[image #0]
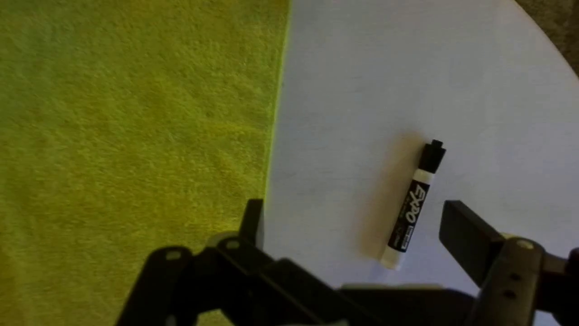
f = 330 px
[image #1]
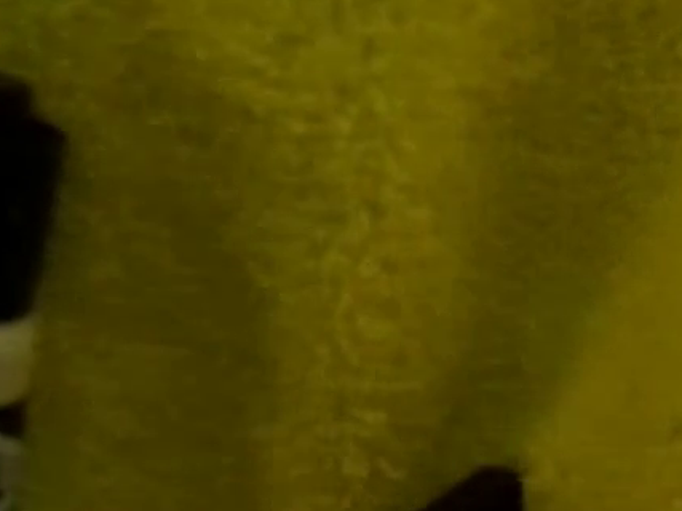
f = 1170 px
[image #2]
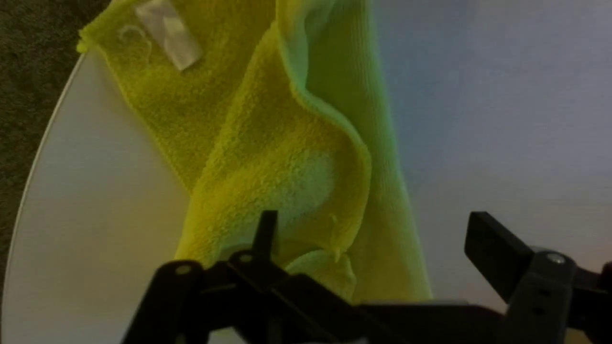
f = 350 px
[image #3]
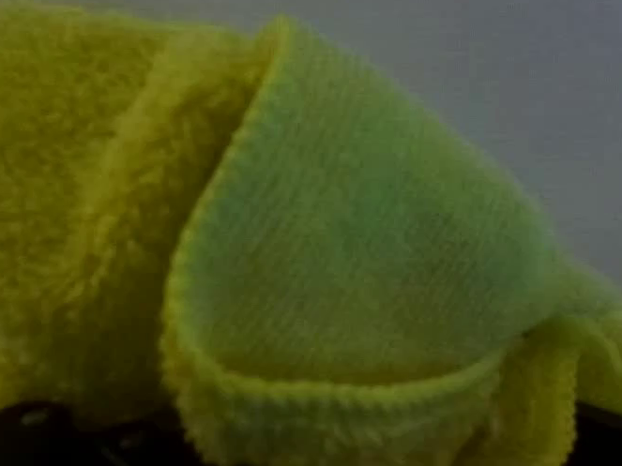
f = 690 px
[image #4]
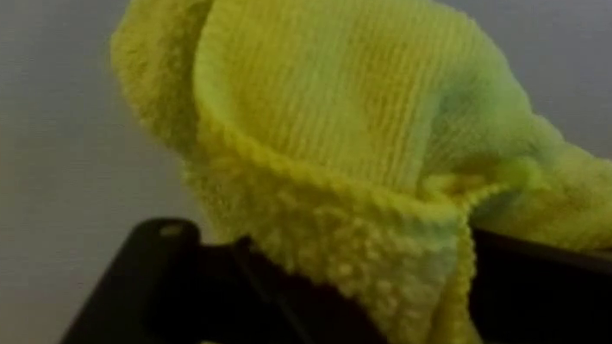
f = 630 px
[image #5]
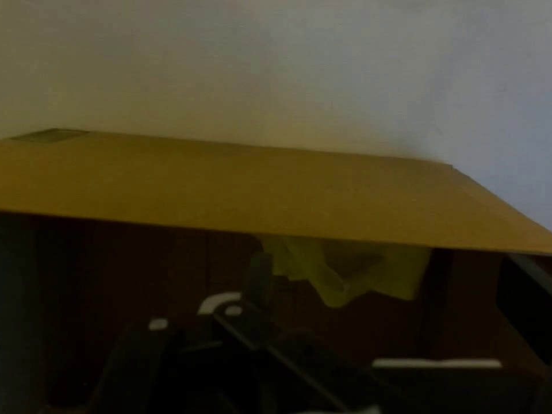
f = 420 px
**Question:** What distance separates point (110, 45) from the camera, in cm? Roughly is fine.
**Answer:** Estimated at 47 cm.

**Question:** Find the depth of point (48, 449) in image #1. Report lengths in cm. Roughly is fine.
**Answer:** 15 cm or so.

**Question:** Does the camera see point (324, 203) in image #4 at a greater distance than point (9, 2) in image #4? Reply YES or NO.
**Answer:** NO.

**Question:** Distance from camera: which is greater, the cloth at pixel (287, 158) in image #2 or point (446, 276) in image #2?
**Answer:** Point (446, 276) in image #2 is the farther one.

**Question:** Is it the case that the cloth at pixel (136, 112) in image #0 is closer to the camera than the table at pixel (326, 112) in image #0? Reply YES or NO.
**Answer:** YES.

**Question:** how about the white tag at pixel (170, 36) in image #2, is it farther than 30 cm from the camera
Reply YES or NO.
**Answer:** NO.

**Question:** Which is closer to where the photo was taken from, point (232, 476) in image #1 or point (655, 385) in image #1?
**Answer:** Point (655, 385) in image #1 is the nearer one.

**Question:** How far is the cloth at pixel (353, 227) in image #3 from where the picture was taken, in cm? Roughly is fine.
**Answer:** 11 cm, roughly.

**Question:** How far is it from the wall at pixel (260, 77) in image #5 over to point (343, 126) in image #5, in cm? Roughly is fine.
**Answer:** Best guess: 11 cm.

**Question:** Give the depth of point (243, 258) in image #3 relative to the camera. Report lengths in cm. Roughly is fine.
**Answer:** That's 10 cm.

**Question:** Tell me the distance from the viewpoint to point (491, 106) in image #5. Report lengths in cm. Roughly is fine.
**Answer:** Approximately 45 cm.

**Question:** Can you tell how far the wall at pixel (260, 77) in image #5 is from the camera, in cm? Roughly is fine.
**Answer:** Close to 47 cm.

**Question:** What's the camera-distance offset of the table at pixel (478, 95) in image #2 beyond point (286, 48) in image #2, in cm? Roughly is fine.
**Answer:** About 4 cm further away.

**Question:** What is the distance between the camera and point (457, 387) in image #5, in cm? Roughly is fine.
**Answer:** Approximately 9 cm.

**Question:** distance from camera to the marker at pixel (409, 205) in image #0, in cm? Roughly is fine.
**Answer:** About 29 cm from the camera.

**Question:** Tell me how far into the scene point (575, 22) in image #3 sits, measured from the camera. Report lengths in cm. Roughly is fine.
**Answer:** That's 14 cm.

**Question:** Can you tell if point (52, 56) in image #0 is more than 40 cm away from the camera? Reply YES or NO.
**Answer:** NO.

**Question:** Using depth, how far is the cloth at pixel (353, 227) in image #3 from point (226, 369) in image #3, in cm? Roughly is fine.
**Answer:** Around 3 cm, point to point.

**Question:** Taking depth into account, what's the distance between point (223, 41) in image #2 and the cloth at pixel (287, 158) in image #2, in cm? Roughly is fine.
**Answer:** I'd say 7 cm.

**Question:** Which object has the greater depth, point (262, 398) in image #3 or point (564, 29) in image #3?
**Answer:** Looks like point (564, 29) in image #3.

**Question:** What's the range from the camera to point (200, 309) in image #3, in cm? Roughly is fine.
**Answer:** Maybe 10 cm.

